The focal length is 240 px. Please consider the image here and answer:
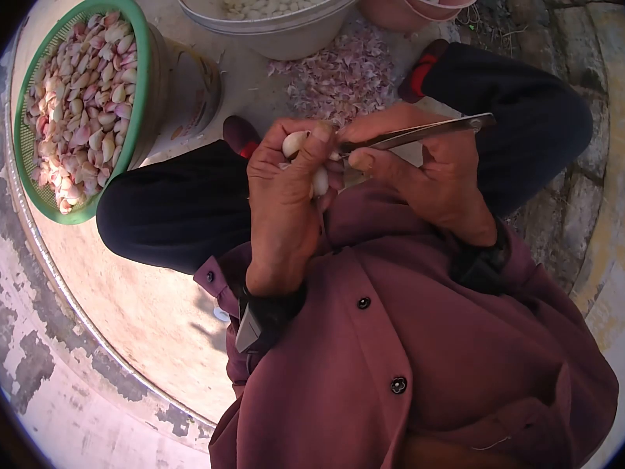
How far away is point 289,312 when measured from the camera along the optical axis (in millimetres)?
225

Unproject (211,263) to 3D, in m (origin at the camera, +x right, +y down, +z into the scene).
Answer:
(-0.116, 0.034, 0.257)

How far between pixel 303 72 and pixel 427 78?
310mm

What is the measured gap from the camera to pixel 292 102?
566 millimetres

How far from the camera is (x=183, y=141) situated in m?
0.60

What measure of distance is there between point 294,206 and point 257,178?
4.3 cm

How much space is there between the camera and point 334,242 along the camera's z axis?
11.81 inches

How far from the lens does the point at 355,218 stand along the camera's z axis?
30.0 centimetres

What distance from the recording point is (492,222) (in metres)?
0.19

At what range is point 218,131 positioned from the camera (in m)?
0.58

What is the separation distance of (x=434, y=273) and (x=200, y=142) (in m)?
0.69

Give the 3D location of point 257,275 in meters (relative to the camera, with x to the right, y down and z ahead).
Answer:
(-0.048, 0.036, 0.203)

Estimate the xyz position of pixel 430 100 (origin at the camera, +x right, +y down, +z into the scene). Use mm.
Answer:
(331, -379, 544)

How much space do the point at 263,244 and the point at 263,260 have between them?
15 mm

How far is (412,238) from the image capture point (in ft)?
0.81

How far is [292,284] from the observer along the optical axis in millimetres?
220

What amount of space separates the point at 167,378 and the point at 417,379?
207.8cm
